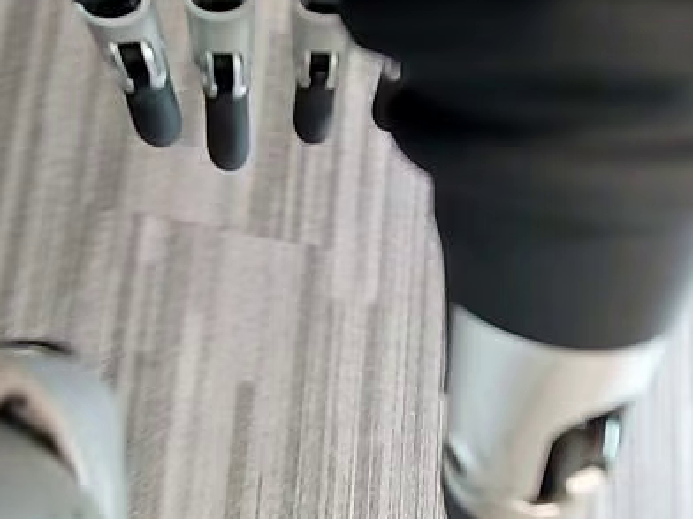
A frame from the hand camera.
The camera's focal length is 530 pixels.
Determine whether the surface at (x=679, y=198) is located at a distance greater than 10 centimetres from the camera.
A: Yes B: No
B
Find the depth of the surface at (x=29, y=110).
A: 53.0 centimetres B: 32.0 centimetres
A
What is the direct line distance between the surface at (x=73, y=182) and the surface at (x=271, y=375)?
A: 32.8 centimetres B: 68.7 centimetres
A
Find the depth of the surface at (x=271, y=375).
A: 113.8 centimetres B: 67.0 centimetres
B
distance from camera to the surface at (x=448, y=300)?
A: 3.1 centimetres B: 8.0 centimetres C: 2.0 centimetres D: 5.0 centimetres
B
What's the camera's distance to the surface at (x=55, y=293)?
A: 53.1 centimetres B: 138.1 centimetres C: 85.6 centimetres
A
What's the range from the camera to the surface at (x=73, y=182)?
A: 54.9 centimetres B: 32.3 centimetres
A
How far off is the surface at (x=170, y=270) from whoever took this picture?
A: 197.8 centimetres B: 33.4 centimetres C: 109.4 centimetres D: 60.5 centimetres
D
